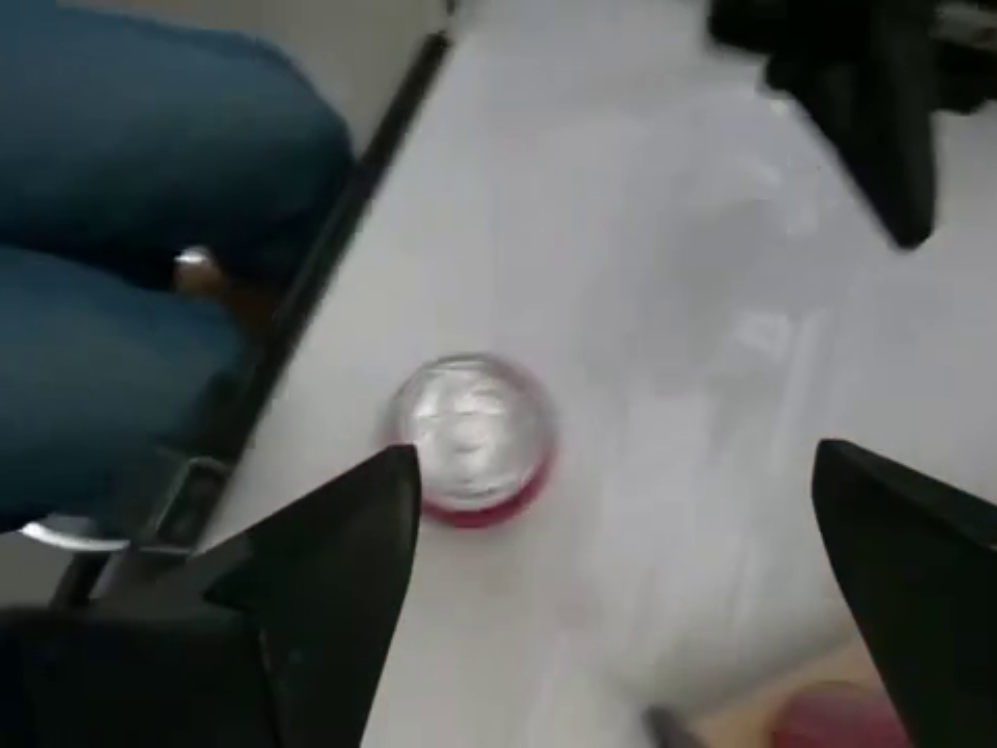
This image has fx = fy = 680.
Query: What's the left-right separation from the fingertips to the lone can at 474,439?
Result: Left: 1.5 inches
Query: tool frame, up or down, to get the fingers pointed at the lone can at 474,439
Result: Down
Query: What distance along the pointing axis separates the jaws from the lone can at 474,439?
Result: Approximately 4.7 inches
